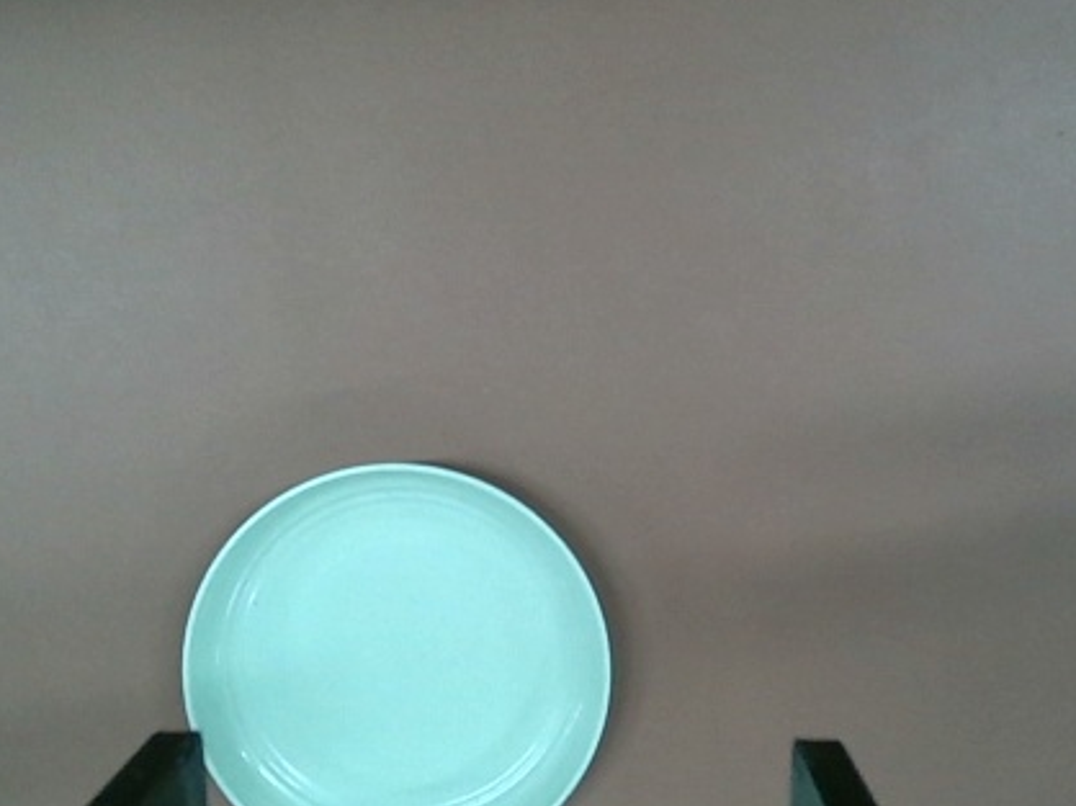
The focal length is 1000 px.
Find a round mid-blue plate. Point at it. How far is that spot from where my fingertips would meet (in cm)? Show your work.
Where the fingertips would meet: pixel (507, 760), depth ~ 16.4 cm
Round mid-blue plate: pixel (397, 657), depth ~ 48.4 cm
Forward = object depth - fingertip depth = 48.4 - 16.4 = 32.0 cm
Right of the fingertips ~ -7.4 cm
Down from the fingertips ~ 6.7 cm
Distance = sqrt(forward**2 + right**2 + down**2) = sqrt(32.0**2 + (-7.4)**2 + 6.7**2) = 33.5 cm
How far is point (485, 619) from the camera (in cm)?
48.4
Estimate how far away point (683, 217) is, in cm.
47.4
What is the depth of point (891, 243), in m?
0.477
